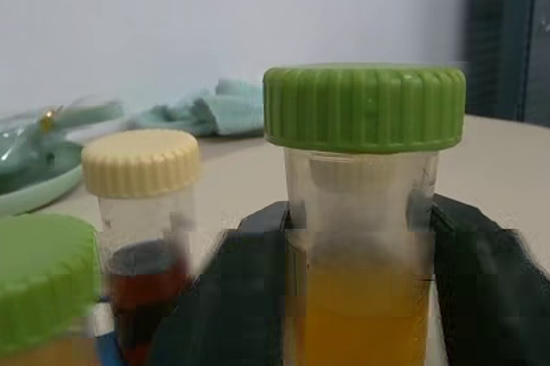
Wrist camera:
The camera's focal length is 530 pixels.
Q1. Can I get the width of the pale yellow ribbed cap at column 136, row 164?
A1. About 3.2 cm

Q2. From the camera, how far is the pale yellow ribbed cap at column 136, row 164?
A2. About 14.2 cm

